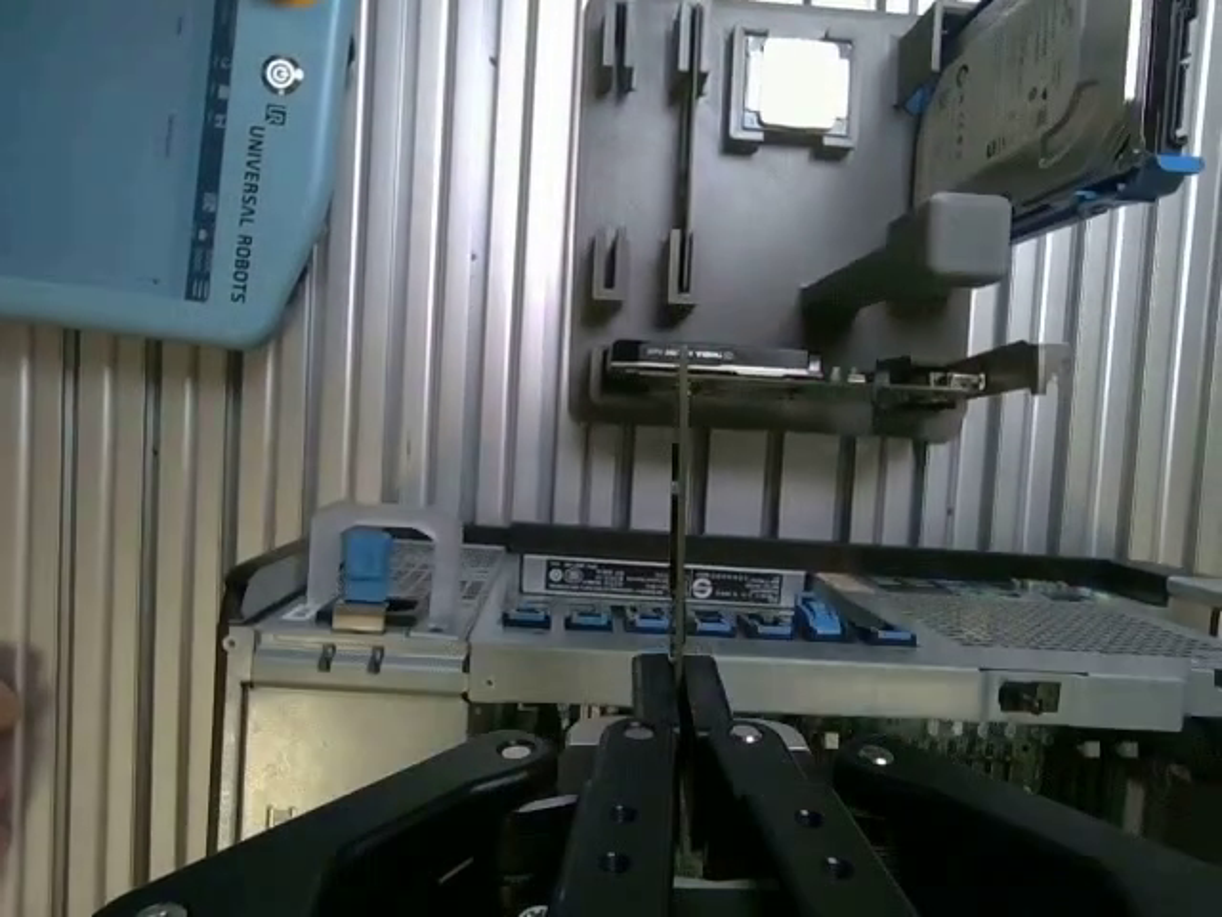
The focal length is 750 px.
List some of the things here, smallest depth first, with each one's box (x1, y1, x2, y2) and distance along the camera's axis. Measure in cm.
- open metal server chassis: [101, 548, 1222, 917]; 14.5 cm
- hard drive: [913, 0, 1203, 239]; 27.5 cm
- hard drive: [607, 340, 821, 380]; 31.3 cm
- square silver processor: [745, 36, 852, 134]; 36.7 cm

